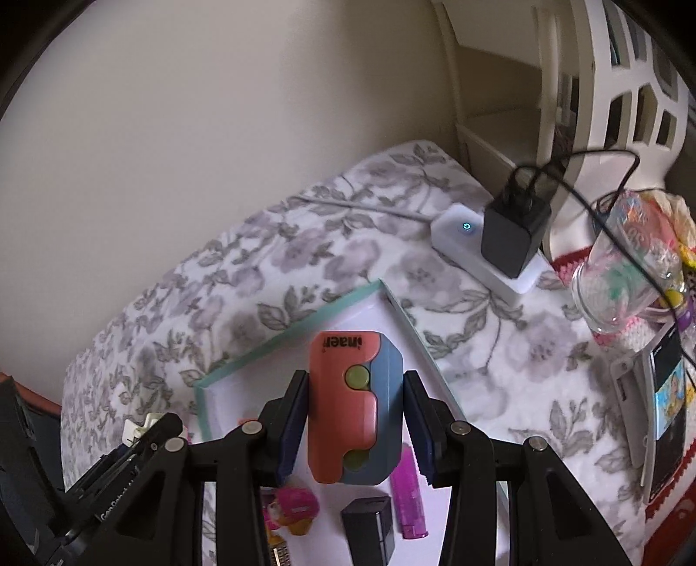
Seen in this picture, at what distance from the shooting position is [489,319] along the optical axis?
0.716 feet

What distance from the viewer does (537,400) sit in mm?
173

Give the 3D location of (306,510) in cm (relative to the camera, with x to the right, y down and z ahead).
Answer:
(-3.6, 15.5, 16.0)

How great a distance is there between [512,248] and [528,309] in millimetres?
74

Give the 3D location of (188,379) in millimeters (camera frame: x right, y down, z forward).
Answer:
(-214, 95, 292)

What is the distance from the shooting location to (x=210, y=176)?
1.108 feet

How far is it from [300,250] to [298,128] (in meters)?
0.196

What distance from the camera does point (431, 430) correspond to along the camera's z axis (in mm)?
74

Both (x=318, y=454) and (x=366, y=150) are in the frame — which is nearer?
(x=318, y=454)

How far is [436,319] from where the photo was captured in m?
0.235

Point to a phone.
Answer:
(665, 413)

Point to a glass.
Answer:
(622, 270)

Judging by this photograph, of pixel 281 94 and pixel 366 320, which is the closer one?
pixel 366 320

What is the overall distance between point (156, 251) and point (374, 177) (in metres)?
0.407

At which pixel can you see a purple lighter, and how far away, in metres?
(409, 500), 0.161 metres

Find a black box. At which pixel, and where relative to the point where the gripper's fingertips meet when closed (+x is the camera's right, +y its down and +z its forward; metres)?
(370, 528), offset (0.011, 0.112, 0.004)

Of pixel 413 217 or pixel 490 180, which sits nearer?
pixel 413 217

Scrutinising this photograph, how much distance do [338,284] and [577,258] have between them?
0.273 metres

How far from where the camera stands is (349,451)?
9.6 cm

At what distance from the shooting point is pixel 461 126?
1.171ft

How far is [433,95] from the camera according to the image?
32.4cm
